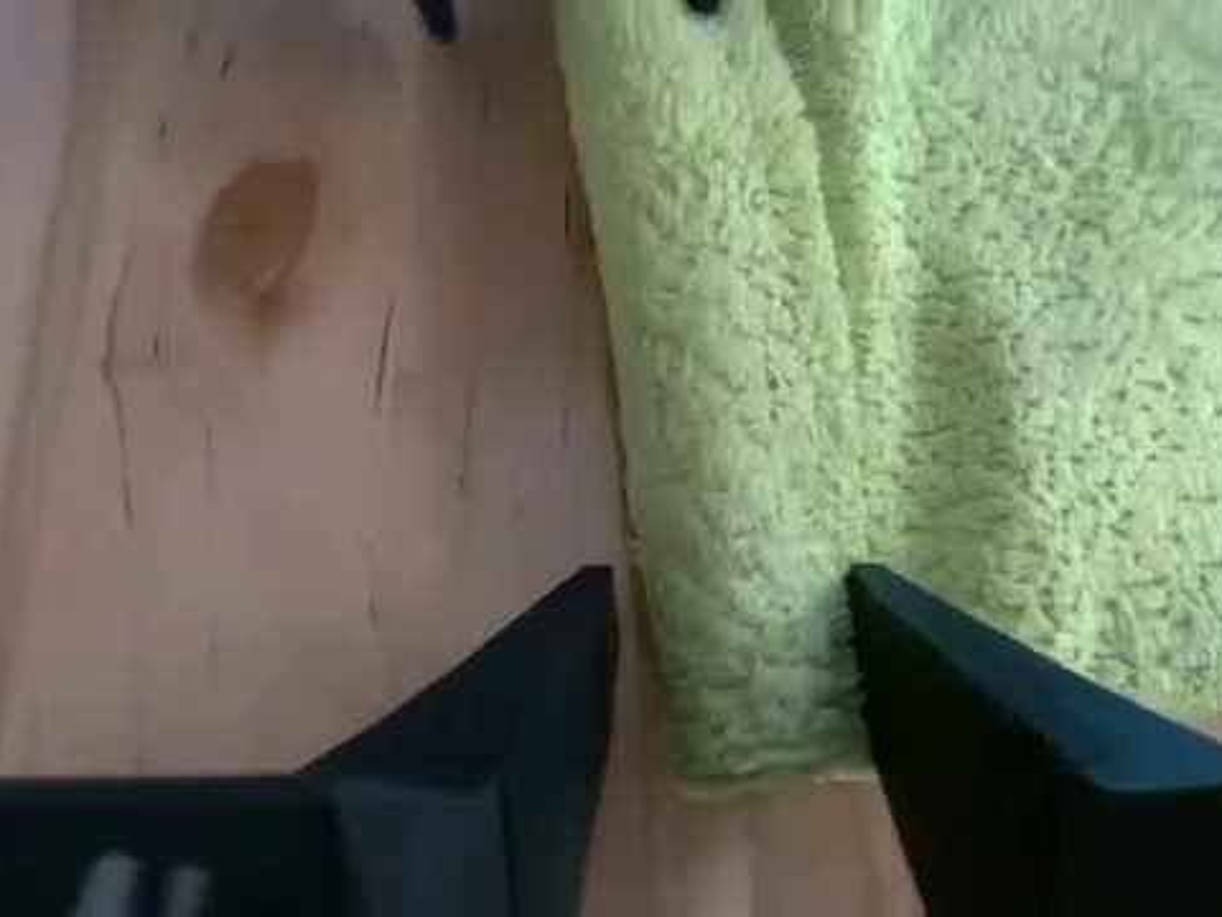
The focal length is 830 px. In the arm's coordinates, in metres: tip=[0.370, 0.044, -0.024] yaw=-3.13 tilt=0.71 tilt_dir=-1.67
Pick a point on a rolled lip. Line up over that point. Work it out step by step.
Rolled lip: pixel (709, 510)
Where the gripper would land: (731, 602)
Offset right in the image ≈ -0.005 m
Offset up in the image ≈ 0.009 m
Image right, in the arm's axes = (cos(yaw), sin(yaw)) = (cos(-3.13), sin(-3.13)) = (-1.000, -0.012)
Image up, in the arm's axes = (-sin(yaw), cos(yaw)) = (0.012, -1.000)
Move = offset right × image right + offset up × image up = -0.005 × (-1.000, -0.012) + 0.009 × (0.012, -1.000) = (0.005, -0.009) m
Goal = tip + move = (0.370, 0.044) + (0.005, -0.009) = (0.375, 0.035) m
Length of the move = √(0.005² + (-0.009)²) = 0.010 m
Lined up already (within 0.02 m)? 0.010 < 0.02, so yes
